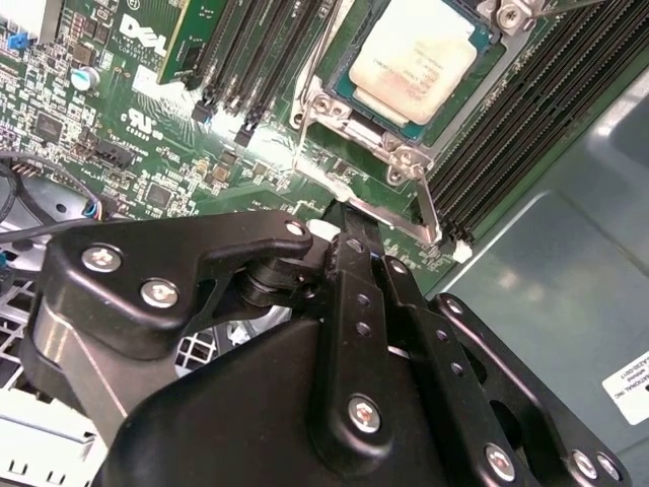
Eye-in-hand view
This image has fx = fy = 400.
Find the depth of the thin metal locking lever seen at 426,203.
19.4 centimeters

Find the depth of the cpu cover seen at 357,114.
18.3 centimeters

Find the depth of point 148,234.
8.2 centimeters

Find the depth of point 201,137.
19.4 centimeters

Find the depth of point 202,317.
9.4 centimeters

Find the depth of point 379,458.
5.9 centimeters

